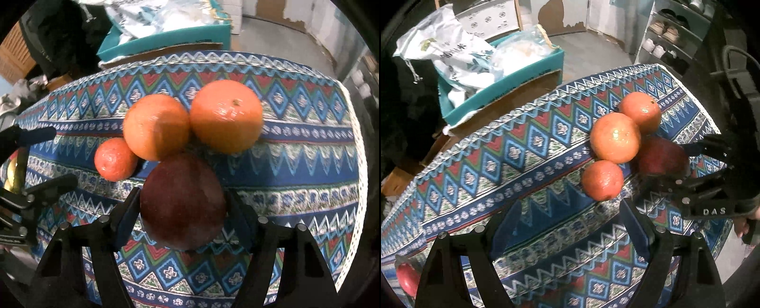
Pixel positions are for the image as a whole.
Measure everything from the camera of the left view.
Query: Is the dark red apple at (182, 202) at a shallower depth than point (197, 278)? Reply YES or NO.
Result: YES.
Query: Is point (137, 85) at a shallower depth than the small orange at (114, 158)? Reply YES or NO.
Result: NO.
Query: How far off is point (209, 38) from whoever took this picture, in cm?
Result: 26.0
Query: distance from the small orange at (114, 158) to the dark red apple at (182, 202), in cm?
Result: 8.0
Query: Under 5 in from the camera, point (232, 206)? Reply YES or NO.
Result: YES.
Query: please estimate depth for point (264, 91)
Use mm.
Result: 146
